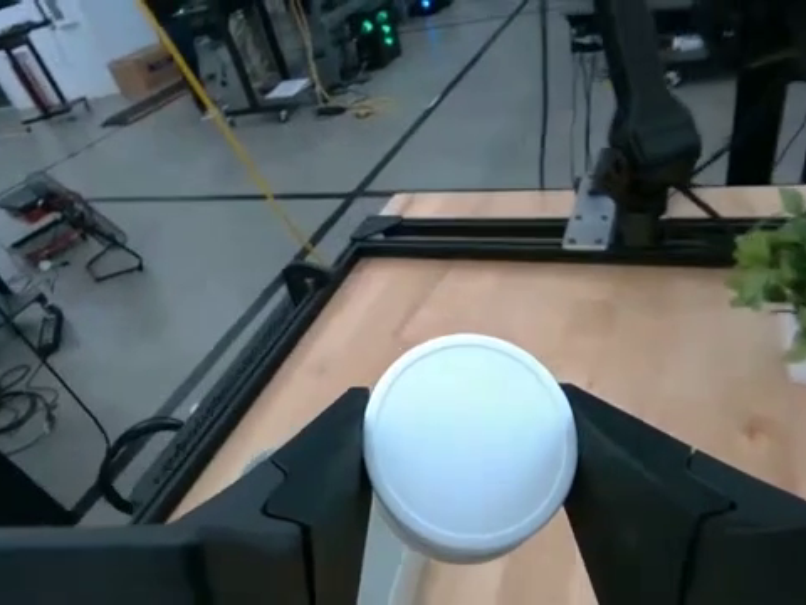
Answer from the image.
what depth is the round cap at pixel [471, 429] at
0.092m.
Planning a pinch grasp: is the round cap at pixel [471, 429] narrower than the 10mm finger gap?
No.
